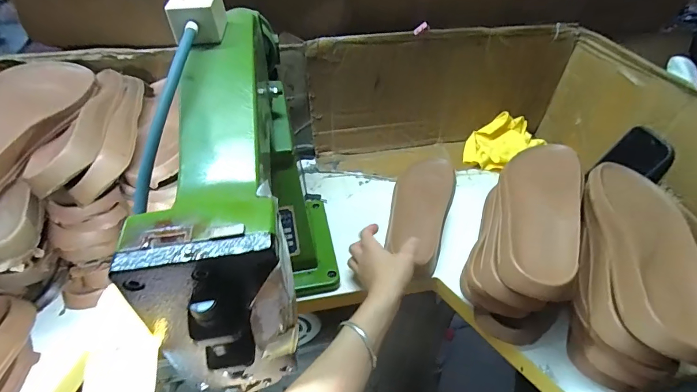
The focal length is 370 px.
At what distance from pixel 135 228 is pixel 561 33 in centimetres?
78.8

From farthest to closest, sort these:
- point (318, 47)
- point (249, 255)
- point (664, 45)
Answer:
point (664, 45), point (318, 47), point (249, 255)

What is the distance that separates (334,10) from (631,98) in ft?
1.689

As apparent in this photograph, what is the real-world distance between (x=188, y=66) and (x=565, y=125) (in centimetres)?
73.0

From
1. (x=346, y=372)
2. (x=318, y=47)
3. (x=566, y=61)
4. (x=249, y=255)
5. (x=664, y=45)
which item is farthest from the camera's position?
(x=664, y=45)

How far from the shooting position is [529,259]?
42.0 centimetres

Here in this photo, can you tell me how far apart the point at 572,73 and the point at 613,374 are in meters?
0.553

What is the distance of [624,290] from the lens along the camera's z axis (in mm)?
393

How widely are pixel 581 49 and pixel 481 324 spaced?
544mm

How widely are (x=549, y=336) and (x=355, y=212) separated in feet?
1.158

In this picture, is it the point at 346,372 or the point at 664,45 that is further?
the point at 664,45

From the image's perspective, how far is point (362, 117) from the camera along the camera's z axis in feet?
2.503

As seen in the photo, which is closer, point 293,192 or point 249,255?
point 249,255

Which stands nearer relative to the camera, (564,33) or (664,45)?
(564,33)

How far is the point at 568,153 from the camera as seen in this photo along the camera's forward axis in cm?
55.6

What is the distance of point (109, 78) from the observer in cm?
56.9

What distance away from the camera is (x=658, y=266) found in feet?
1.332

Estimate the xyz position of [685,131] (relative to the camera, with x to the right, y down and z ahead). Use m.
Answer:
(0.494, -0.094, 0.547)

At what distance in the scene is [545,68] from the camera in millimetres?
733

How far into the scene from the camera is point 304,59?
2.175 feet

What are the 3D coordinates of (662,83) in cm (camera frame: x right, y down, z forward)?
(47.7, -17.1, 56.7)

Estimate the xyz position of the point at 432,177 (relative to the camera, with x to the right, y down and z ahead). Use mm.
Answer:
(154, -33, 682)

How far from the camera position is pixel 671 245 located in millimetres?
431
